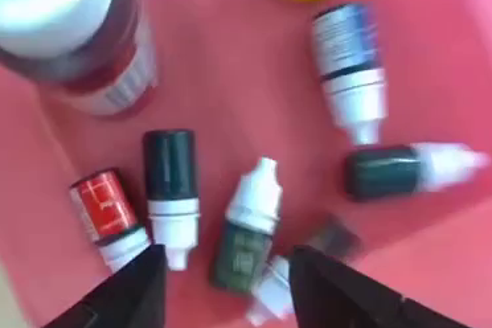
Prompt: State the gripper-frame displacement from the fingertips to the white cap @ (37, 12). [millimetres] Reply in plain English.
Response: Looks like 35 millimeters left, 59 millimeters up and 23 millimeters back.

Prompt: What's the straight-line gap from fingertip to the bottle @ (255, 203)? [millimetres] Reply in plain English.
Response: The fingertips are 47 millimeters from the bottle @ (255, 203).

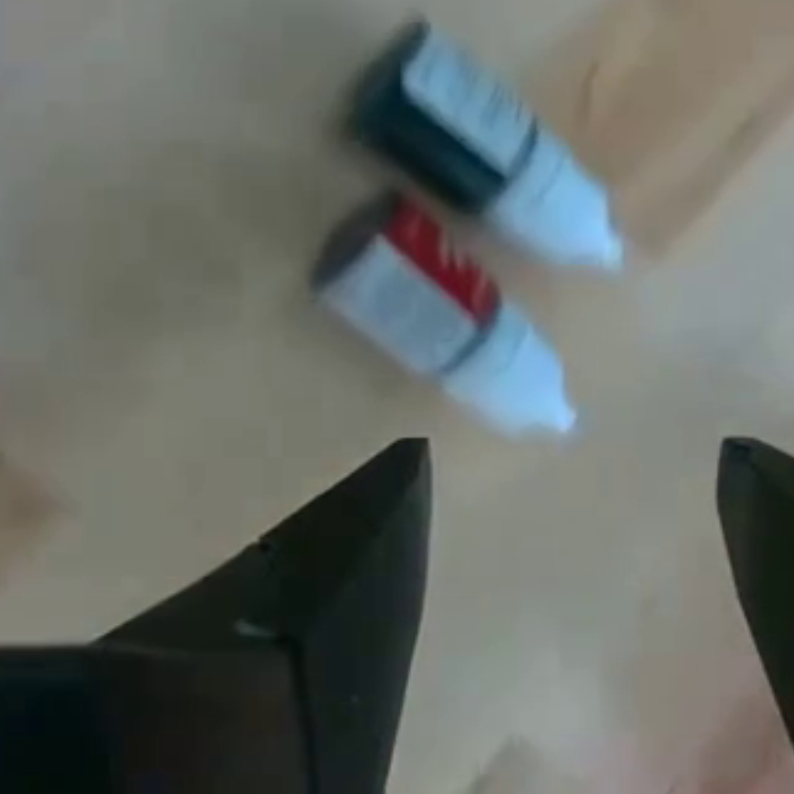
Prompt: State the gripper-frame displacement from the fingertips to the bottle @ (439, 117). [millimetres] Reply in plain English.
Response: Looks like 21 millimeters left, 46 millimeters up and 20 millimeters forward.

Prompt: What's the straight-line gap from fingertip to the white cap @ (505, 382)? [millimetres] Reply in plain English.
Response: The fingertips are 23 millimeters from the white cap @ (505, 382).

